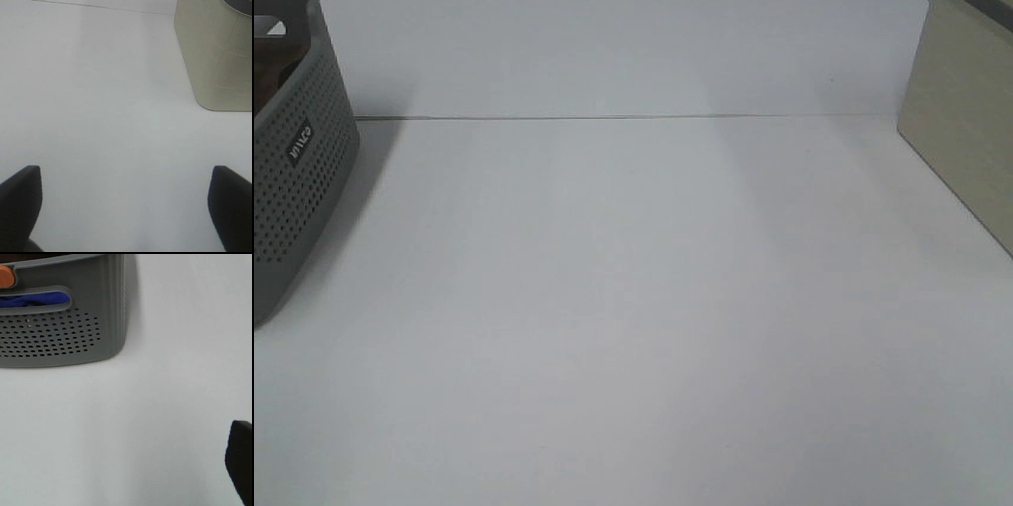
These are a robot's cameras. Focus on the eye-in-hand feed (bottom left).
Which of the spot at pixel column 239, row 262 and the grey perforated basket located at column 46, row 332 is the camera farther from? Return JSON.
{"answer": "spot at pixel column 239, row 262"}
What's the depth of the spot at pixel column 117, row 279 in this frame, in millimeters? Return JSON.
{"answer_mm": 334}
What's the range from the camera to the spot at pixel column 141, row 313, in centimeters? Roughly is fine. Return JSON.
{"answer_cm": 51}
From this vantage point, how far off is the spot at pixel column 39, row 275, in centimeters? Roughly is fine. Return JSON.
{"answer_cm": 30}
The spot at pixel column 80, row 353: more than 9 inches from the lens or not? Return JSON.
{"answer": true}
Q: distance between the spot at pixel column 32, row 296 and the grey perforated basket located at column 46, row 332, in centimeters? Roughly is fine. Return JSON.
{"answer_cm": 5}
